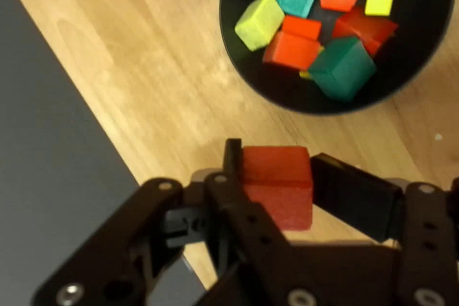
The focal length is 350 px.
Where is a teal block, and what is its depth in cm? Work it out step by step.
Pixel: (342, 69)
Opposite edges: (323, 91), (362, 45)
Size in pixels = √((362 − 323)² + (91 − 45)²) = 60 px
Real size ≈ 4.8 cm
Depth = focal length × real size ÷ size in pixels = 350 × 4.8 ÷ 60 = 28.0 cm
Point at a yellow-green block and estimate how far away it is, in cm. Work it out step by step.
Pixel: (258, 24)
Opposite edges: (241, 38), (280, 7)
Size in pixels = √((280 − 241)² + (38 − 7)²) = 50 px
Real size ≈ 4.3 cm
Depth = focal length × real size ÷ size in pixels = 350 × 4.3 ÷ 50 = 30.1 cm
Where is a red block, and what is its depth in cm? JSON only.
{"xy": [277, 179], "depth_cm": 14.7}
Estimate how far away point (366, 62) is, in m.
0.296
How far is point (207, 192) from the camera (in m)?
0.119
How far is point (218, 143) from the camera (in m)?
0.410
